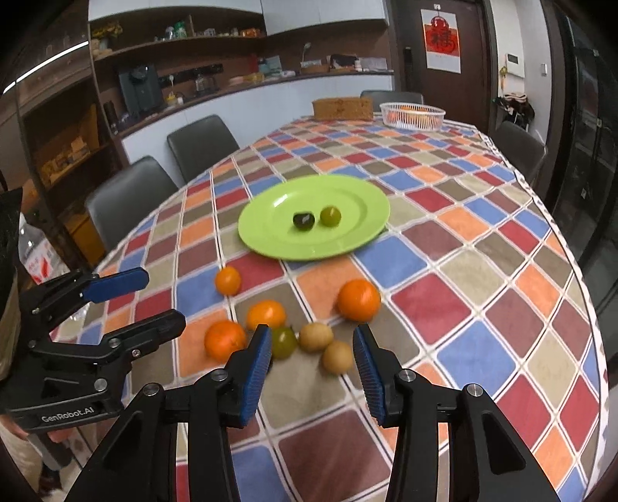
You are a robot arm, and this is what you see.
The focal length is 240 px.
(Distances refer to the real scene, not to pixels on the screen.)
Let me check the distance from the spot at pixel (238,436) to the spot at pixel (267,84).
My estimate is 200.1 cm.

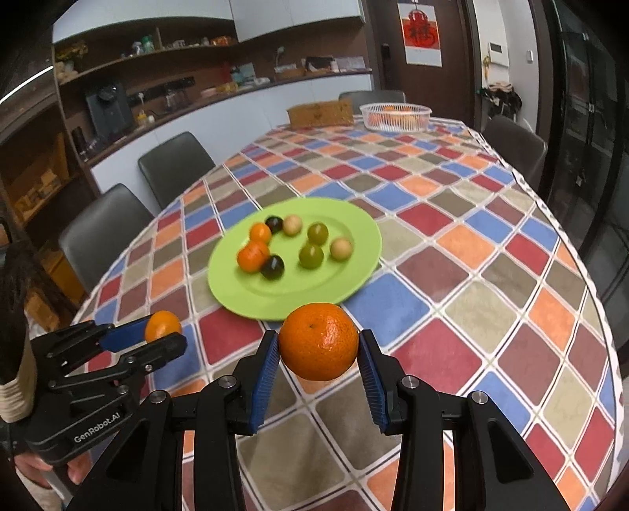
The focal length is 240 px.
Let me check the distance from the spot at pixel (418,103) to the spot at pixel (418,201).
My estimate is 212.5 cm.

